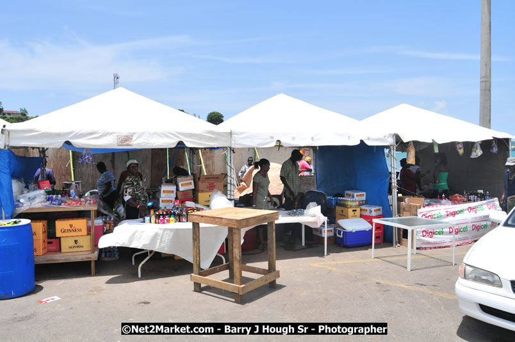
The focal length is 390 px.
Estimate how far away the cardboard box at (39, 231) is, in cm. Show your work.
Edges: (39, 220), (39, 239)
Real size ≈ 29.3 cm
Size in the image = 239 − 220 = 19 px
Depth = focal length × real size / size in the image = 390 × 29.3 / 19 = 601.4 cm
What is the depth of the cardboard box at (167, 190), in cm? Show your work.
Edges: (160, 191), (176, 191)
Real size ≈ 29.6 cm
Size in the image = 176 − 160 = 16 px
Depth = focal length × real size / size in the image = 390 × 29.6 / 16 = 721.5 cm
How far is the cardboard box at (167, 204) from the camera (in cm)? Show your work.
Edges: (159, 203), (174, 203)
Real size ≈ 27.7 cm
Size in the image = 174 − 159 = 15 px
Depth = focal length × real size / size in the image = 390 × 27.7 / 15 = 720.2 cm
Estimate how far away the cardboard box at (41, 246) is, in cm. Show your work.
Edges: (39, 238), (39, 255)
Real size ≈ 27.1 cm
Size in the image = 255 − 238 = 17 px
Depth = focal length × real size / size in the image = 390 × 27.1 / 17 = 621.7 cm
